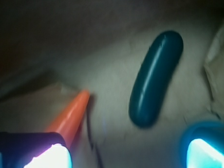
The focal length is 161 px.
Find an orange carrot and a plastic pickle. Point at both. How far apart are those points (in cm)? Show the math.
Orange carrot: at (69, 114), depth ≈ 12.2 cm
Plastic pickle: at (156, 79), depth ≈ 11.4 cm
Difference in the image plane ≈ 6.9 cm
Depth difference = 12.2 - 11.4 = 0.8 cm
Total distance = sqrt(difference in the image plane^2 + depth difference^2) = sqrt(6.9^2 + 0.8^2) = 6.9 cm
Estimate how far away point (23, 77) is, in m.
0.13
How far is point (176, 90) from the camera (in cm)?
12.4
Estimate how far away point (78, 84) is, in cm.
13.3
